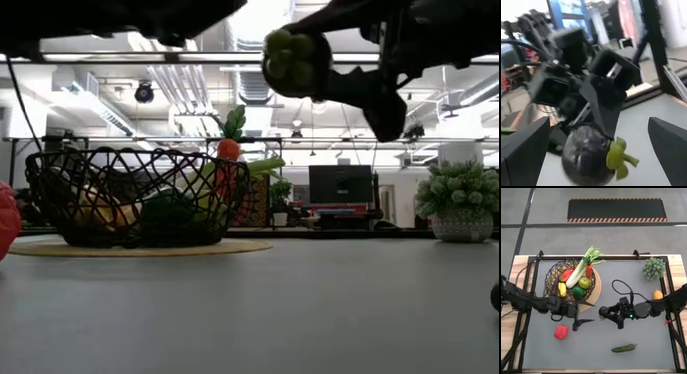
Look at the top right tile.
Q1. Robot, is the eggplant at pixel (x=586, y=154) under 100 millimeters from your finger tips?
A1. Yes

